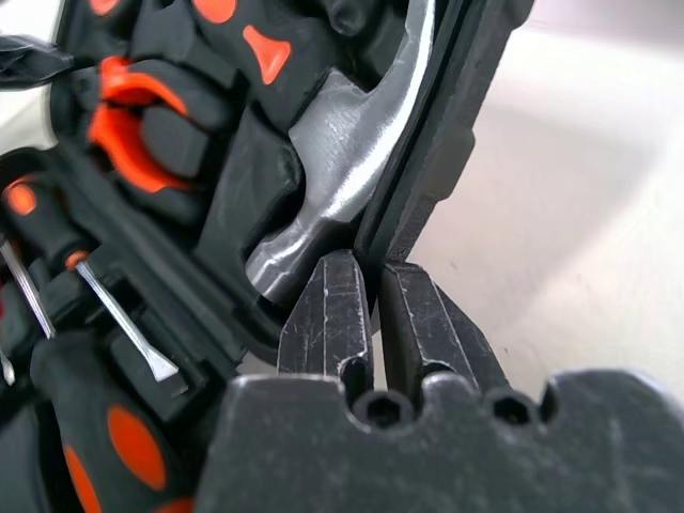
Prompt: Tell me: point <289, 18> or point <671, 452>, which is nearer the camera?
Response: point <671, 452>

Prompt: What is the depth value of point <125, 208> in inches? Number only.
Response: 5.1

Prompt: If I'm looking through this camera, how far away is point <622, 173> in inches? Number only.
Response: 5.6

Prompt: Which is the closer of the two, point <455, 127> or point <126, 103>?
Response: point <455, 127>

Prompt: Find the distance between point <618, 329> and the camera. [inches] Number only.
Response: 4.7

